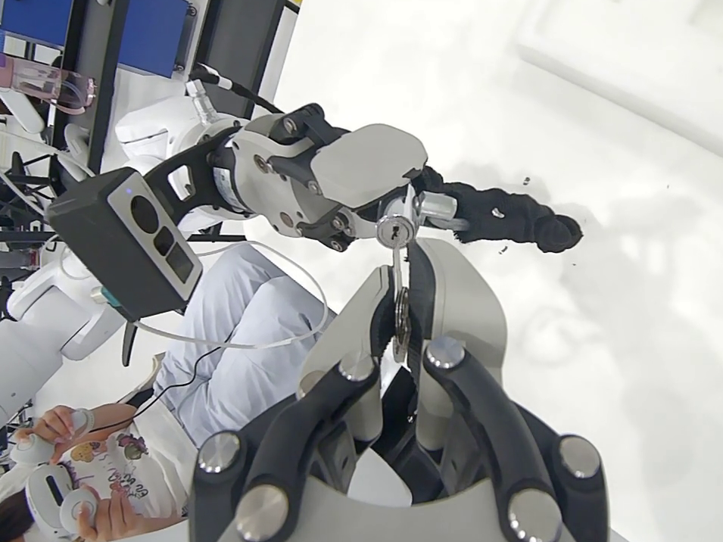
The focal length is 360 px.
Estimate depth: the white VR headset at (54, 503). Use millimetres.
565 mm.
